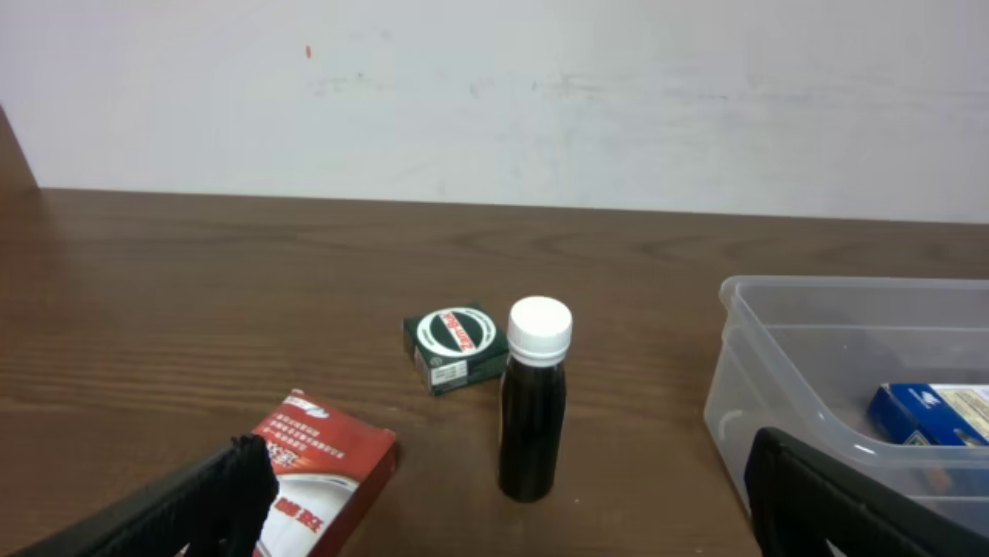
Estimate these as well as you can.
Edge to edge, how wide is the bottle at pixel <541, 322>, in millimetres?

31 mm

